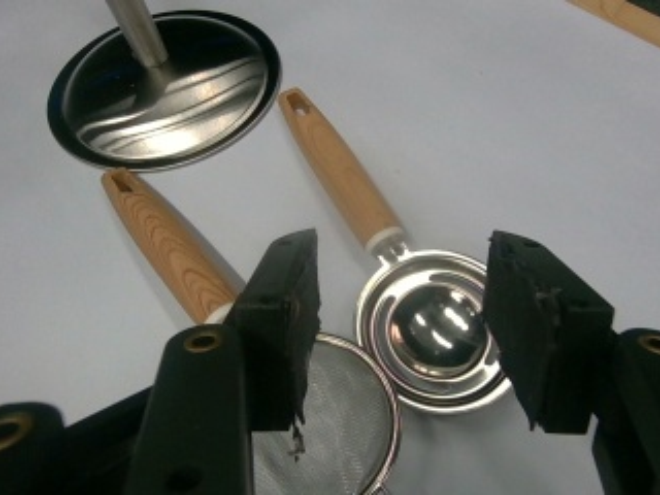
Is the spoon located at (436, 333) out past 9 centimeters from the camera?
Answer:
yes
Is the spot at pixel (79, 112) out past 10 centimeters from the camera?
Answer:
yes
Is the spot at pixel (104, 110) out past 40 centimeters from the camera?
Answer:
no
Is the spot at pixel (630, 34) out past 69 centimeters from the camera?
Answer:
no
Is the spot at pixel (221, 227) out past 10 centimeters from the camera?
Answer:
yes
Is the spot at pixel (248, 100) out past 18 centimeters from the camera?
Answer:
yes
